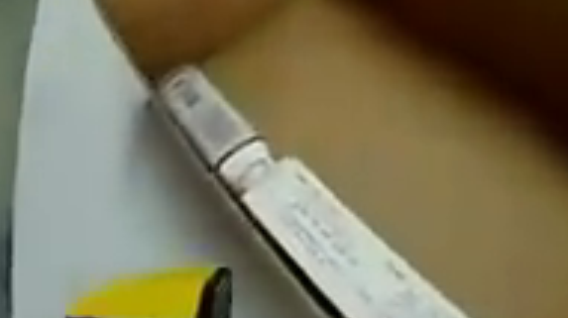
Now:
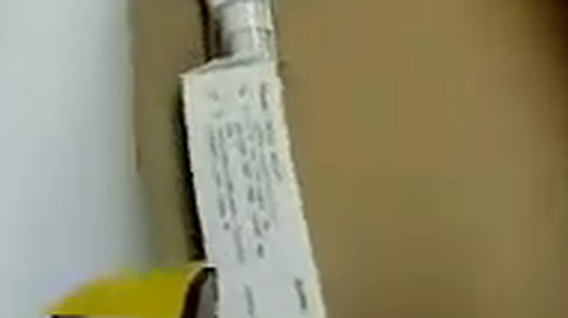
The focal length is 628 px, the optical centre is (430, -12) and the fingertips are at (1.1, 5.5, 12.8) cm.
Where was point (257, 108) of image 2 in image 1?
[302, 186]
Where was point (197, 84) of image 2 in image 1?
[254, 197]
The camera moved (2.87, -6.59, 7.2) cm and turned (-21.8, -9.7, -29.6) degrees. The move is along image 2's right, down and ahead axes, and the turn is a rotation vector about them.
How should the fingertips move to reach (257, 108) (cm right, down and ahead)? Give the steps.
In image 1: (302, 186)
Lens distortion: large, but it has little effect on this depth
With the camera's turn undone = (302, 186) rotated by (21.8, 9.7, 29.6) degrees = (392, -109)
Shift in y = -109 - 108 = -217 px
Pixels from centre = -109 - (-12) = -97 px
Depth = (focal length * move down - pixels from centre * move ahead) / shift = (628 * (-6.59) - (-97) * 7.2) / (-217) = (-4138.52 - (-698.4)) / (-217) = -3440.12 / (-217) = 15.9 cm
Right of the camera ~ -4.6 cm
Down from the camera ~ 3.2 cm
Offset = (right, down, depth) - fingertips = (-4.6, 3.2, 15.9) - (1.1, 5.5, 12.8) = (-5.7, -2.3, 3.1) cm
Between the fingers? no
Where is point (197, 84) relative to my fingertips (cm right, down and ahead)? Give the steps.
In image 1: (254, 197)
Lens distortion: large, but it has little effect on this depth
With the camera's turn undone = (254, 197) rotated by (21.8, 9.7, 29.6) degrees = (349, -122)
Shift in y = -122 - 84 = -206 px
Pixels from centre = -122 - (-12) = -110 px
Depth = (focal length * move down - pixels from centre * move ahead) / shift = (628 * (-6.59) - (-110) * 7.2) / (-206) = (-4138.52 - (-792)) / (-206) = -3346.52 / (-206) = 16.2 cm
Right of the camera ~ -6.4 cm
Down from the camera ~ 2.6 cm
Offset = (right, down, depth) - fingertips = (-6.4, 2.6, 16.2) - (1.1, 5.5, 12.8) = (-7.5, -2.9, 3.4) cm
Between the fingers? no
